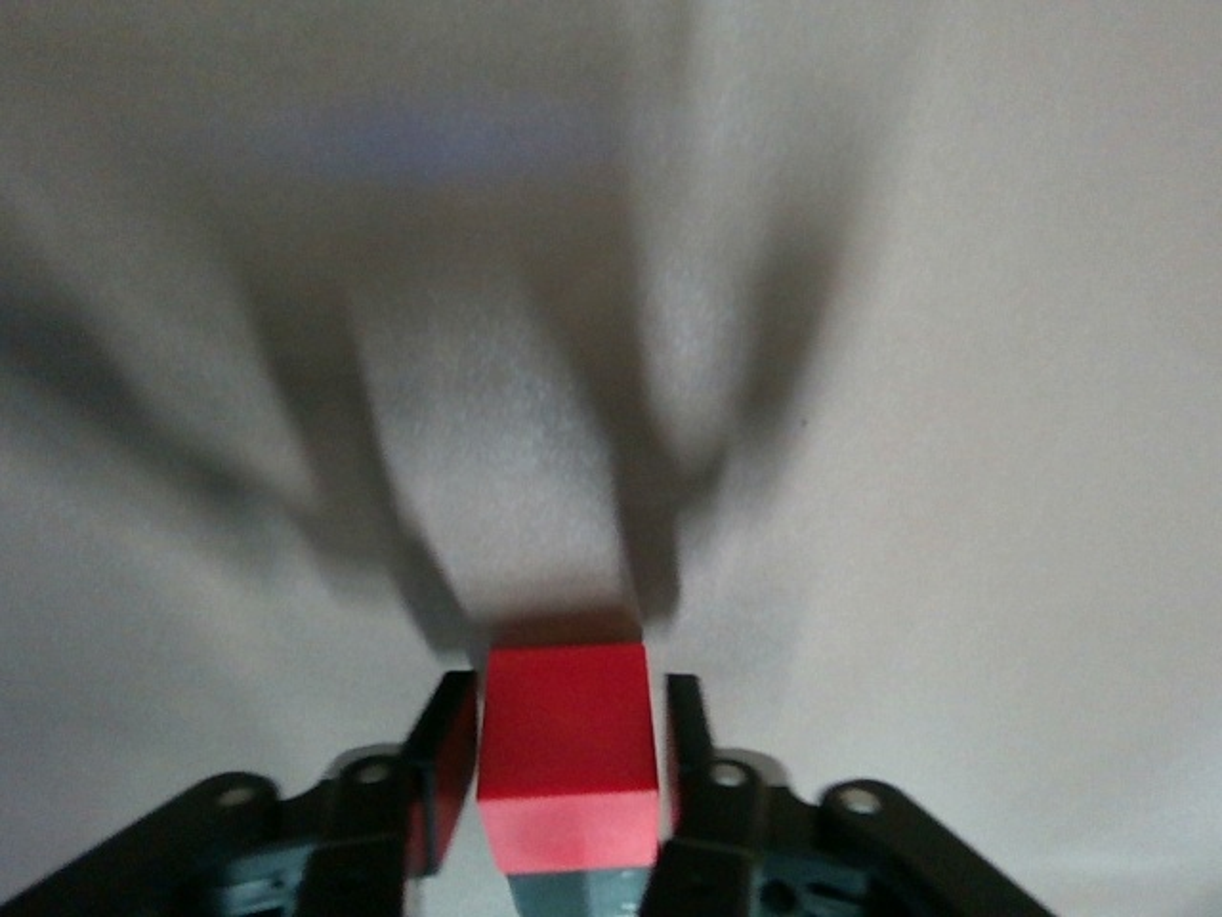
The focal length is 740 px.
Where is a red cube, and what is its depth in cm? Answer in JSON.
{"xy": [566, 797], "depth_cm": 13.4}
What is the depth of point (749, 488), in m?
0.138
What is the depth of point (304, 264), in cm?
10.2
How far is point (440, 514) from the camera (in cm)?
13.4
